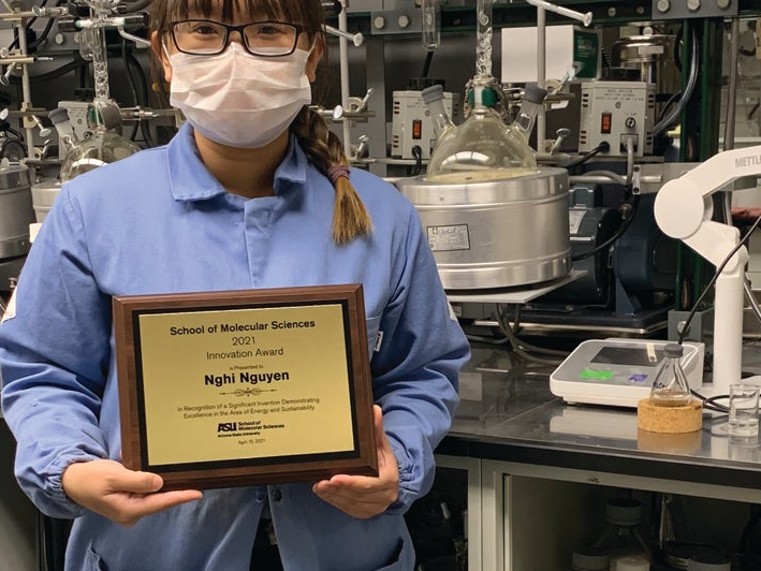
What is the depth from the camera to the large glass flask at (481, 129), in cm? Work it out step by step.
Opposite edges: (427, 166), (536, 166)
Actual size parallel to the image plane: about 18.9 cm
Size in the image = 536 - 427 = 109 px
Focal length: about 980 px
Distance from the camera = focal length * actual size / size in the image = 980 * 18.9 / 109 = 169.9 cm
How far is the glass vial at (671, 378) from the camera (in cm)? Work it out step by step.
Opposite edges: (671, 342), (671, 406)
Actual size parallel to the image plane: about 9.5 cm
Size in the image = 406 - 342 = 64 px
Distance from the camera = focal length * actual size / size in the image = 980 * 9.5 / 64 = 145.5 cm
